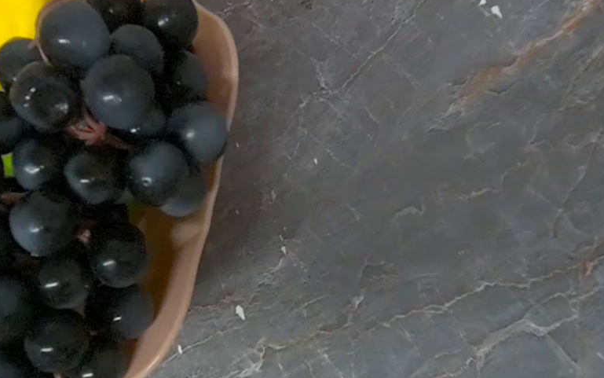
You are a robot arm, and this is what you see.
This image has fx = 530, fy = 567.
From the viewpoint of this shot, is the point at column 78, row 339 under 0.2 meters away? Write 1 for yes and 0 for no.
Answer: 1
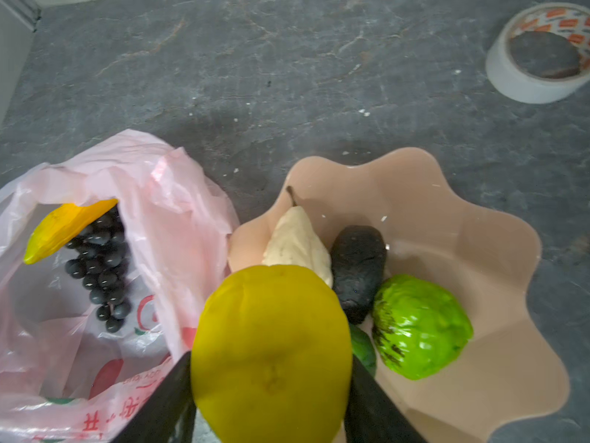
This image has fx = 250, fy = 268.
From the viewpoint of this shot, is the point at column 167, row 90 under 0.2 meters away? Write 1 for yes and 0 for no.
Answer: 0
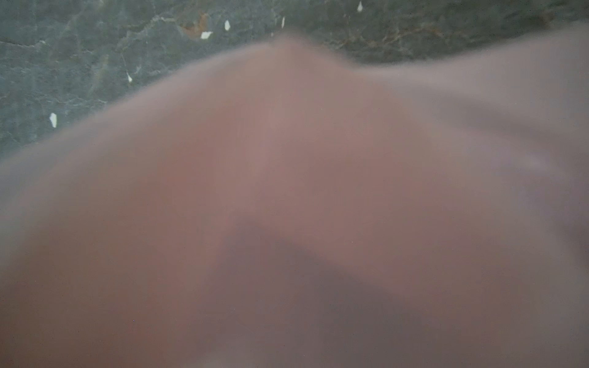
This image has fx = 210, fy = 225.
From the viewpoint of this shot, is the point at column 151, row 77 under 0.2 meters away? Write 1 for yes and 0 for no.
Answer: 1
